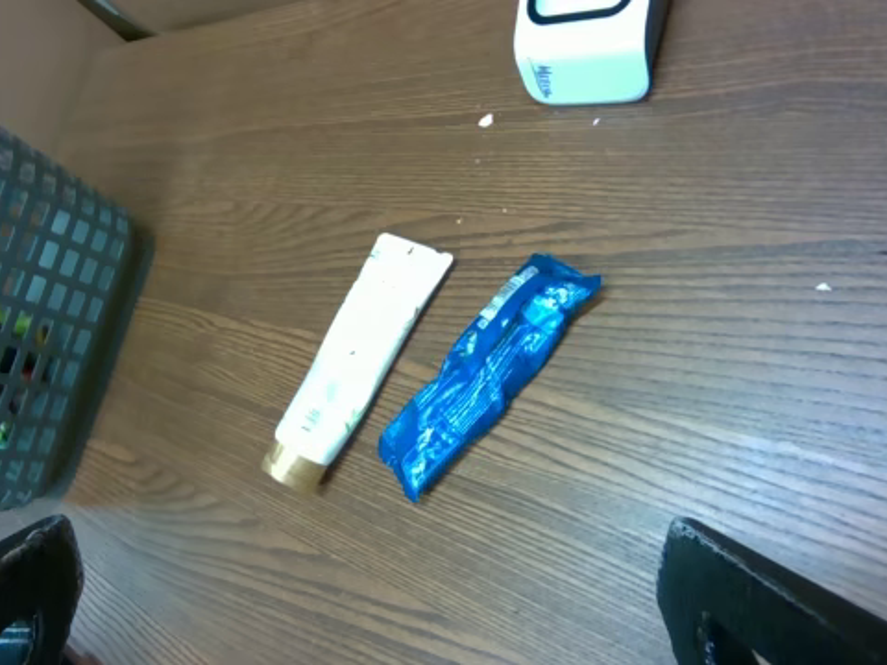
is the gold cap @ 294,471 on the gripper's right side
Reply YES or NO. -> NO.
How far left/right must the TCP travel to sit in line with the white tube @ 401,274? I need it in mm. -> Right: 26mm.
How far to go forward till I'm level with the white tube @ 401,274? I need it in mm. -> 379mm.
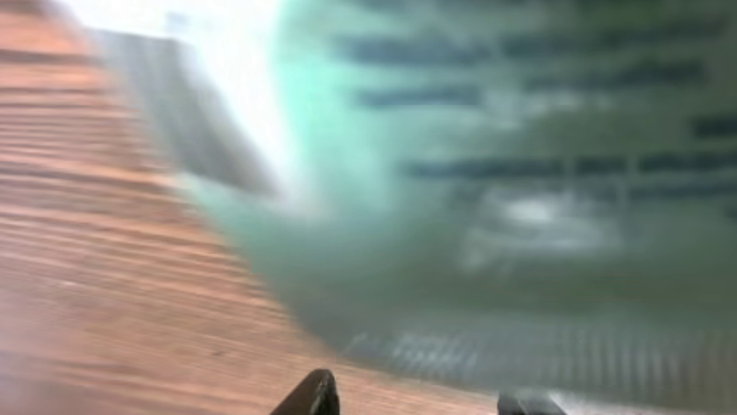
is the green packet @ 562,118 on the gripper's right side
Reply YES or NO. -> YES.
